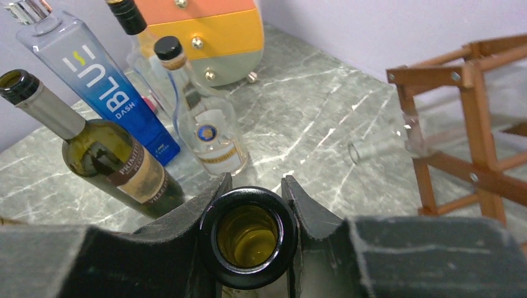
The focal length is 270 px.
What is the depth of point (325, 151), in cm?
48.2
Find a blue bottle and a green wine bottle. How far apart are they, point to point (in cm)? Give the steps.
Blue bottle: at (57, 36), depth ≈ 28.1 cm
Green wine bottle: at (107, 158), depth ≈ 30.1 cm
Offset in the image plane ≈ 13.5 cm
Depth offset = 30.1 - 28.1 = 2.0 cm
Total distance = sqrt(offset in the image plane^2 + depth offset^2) = sqrt(13.5^2 + 2.0^2) = 13.6 cm
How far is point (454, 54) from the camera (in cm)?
35.4
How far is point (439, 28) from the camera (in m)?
0.41
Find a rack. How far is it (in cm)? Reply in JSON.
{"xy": [463, 79], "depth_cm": 24.6}
